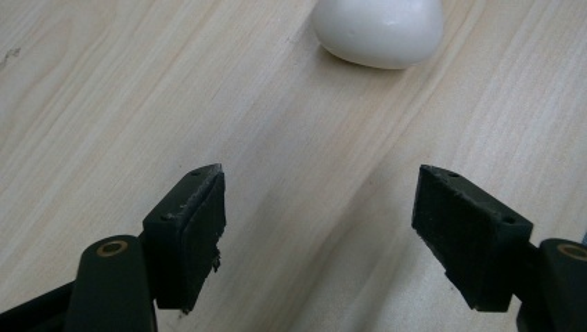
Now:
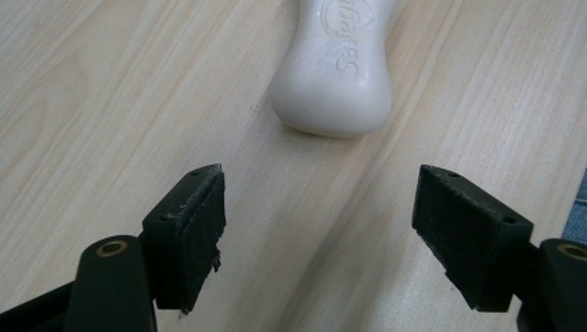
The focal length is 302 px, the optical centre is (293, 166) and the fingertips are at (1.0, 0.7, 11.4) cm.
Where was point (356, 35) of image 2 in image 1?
out of view
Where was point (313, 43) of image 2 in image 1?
out of view
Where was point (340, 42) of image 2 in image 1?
out of view
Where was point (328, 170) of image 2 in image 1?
[366, 105]
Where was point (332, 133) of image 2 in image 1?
[378, 60]
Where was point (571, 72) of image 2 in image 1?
out of view
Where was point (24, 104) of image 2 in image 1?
[48, 22]
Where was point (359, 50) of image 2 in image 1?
out of view
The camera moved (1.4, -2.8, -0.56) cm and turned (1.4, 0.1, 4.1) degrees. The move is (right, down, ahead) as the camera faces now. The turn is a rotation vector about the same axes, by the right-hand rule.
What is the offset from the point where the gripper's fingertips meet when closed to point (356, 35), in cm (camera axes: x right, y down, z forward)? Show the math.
Match in image 1: out of view, so can't triangulate
Depth ≈ 12.2 cm
Right of the camera = (x - centre x) · depth / focal length = (356 - 293) · 12.2 / 302 = 2.5 cm
Down from the camera = (y - centre y) · depth / focal length = (35 - 166) · 12.2 / 302 = -5.3 cm
From the fingertips = (right, down, depth) - fingertips = (2.5, -5.3, 12.2) - (1.0, 0.7, 11.4) = (1.5, -6.0, 0.8) cm
Between the fingers? no
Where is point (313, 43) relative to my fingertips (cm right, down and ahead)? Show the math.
Match in image 1: out of view, so can't triangulate
Depth ≈ 12.2 cm
Right of the camera = (x - centre x) · depth / focal length = (313 - 293) · 12.2 / 302 = 0.8 cm
Down from the camera = (y - centre y) · depth / focal length = (43 - 166) · 12.2 / 302 = -5.0 cm
From the fingertips = (right, down, depth) - fingertips = (0.8, -5.0, 12.2) - (1.0, 0.7, 11.4) = (-0.2, -5.7, 0.8) cm
Between the fingers? no
